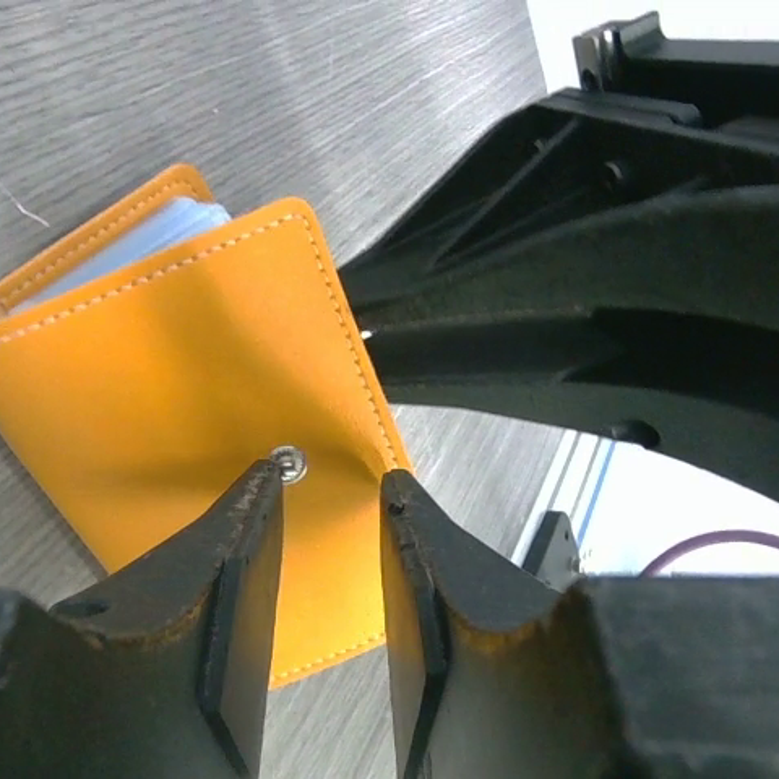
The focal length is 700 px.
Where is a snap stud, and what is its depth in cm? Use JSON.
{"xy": [294, 464], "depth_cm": 14.8}
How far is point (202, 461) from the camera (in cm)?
14.5
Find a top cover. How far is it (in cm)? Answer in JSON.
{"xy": [171, 374], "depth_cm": 13.7}
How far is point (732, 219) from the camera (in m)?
0.103
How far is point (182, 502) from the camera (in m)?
0.149
